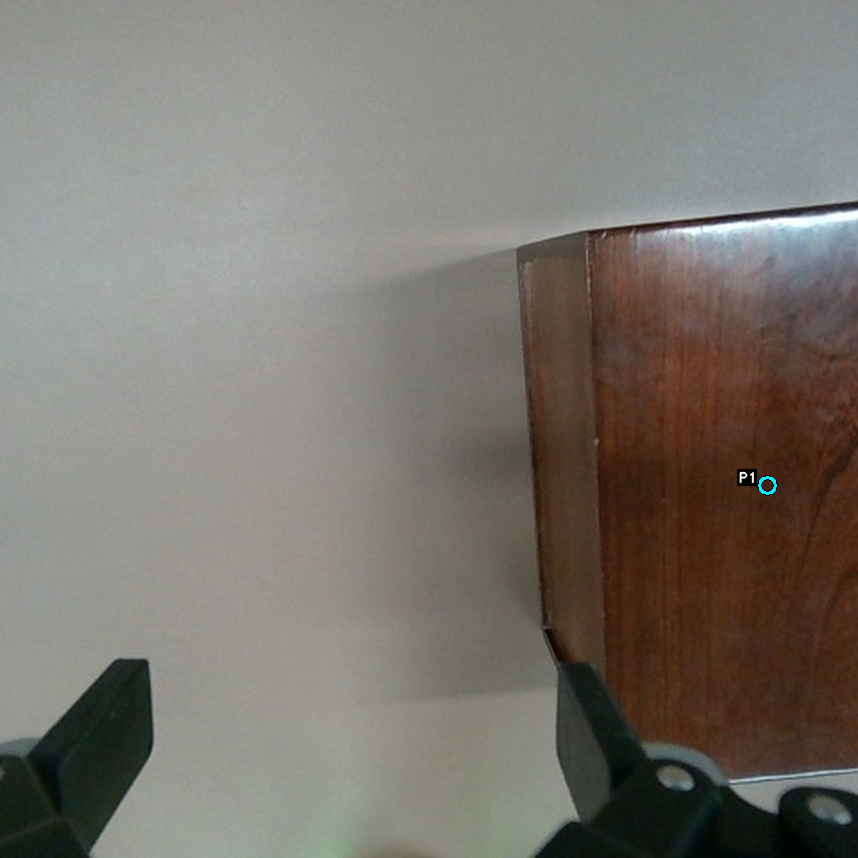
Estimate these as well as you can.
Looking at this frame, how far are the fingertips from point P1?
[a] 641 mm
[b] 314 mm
[b] 314 mm

